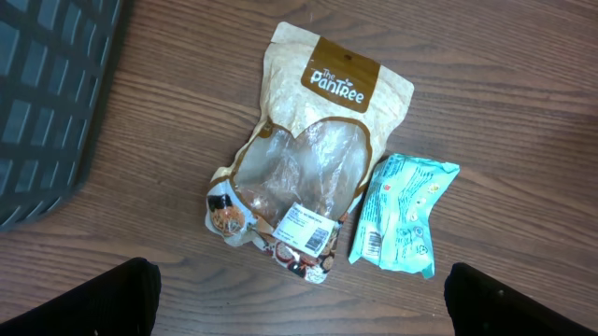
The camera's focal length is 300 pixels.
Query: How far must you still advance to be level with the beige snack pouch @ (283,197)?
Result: 6.4 inches
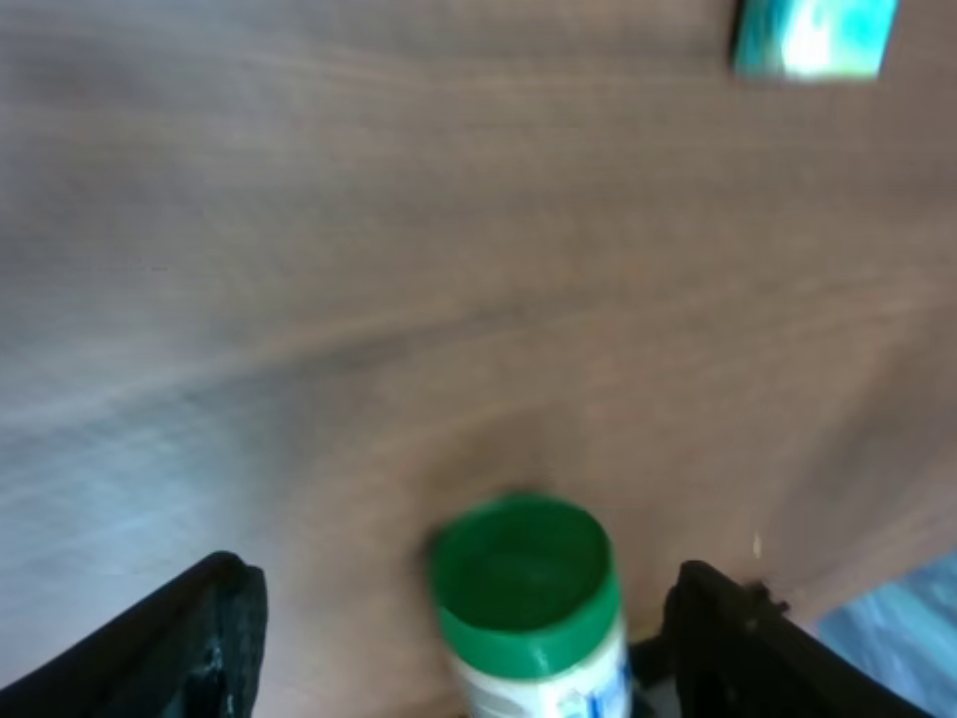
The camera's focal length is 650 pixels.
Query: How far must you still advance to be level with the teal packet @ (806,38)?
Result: 6.7 inches
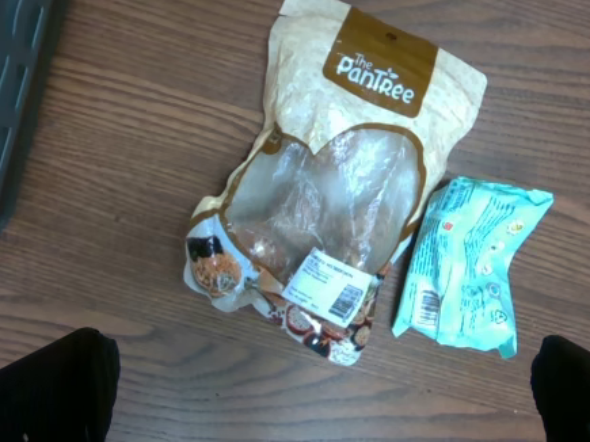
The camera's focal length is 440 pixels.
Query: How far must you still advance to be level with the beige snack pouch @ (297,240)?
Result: 6.4 inches
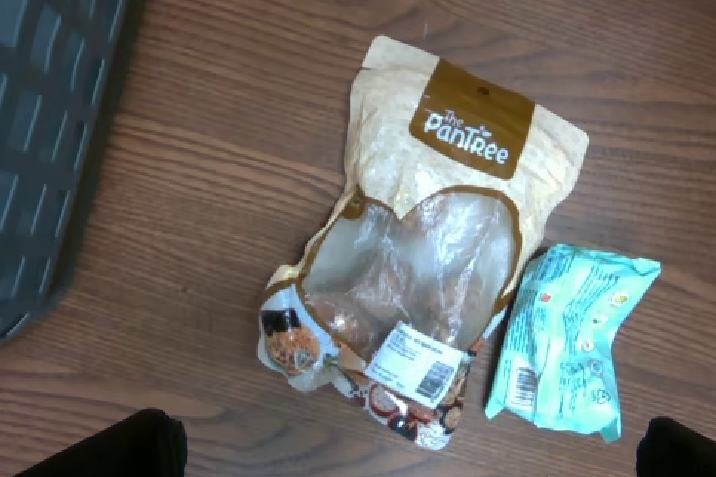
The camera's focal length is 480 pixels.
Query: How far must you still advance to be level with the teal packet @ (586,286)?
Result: 7.1 inches
